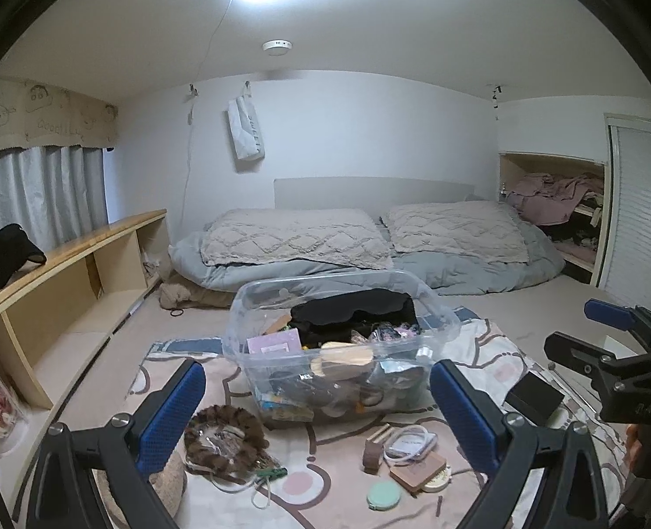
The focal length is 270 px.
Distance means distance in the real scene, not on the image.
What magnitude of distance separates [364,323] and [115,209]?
1370 mm

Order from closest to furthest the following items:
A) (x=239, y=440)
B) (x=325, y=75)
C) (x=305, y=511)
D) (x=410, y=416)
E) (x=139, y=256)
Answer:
(x=305, y=511), (x=239, y=440), (x=410, y=416), (x=139, y=256), (x=325, y=75)

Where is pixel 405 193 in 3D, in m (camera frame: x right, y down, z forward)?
(0.426, -0.383, 1.365)

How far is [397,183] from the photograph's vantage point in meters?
1.346

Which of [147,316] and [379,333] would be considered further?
[147,316]

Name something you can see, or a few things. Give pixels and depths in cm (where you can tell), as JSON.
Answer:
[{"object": "brown tape roll", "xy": [373, 450], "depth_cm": 33.4}, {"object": "low wooden shelf", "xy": [77, 266]}, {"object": "cartoon-print blanket", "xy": [318, 490], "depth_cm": 30.0}, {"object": "black box", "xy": [533, 397], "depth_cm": 36.2}, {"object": "wooden square", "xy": [417, 470], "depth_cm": 30.0}, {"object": "clear plastic bin", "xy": [340, 332]}]

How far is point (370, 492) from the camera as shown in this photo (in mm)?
283

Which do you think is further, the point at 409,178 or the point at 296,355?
the point at 409,178

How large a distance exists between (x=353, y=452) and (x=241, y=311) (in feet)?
1.070

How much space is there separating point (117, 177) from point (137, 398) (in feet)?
3.947

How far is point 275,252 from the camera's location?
916 mm

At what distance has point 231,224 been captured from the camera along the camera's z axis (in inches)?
38.02

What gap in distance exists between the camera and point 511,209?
1.263 m

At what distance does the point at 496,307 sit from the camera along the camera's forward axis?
83.2 cm

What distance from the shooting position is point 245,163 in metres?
1.190

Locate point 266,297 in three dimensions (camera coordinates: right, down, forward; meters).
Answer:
(-0.128, 0.071, 0.574)

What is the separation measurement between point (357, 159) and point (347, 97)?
335 mm

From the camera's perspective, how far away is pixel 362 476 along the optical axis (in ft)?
1.048
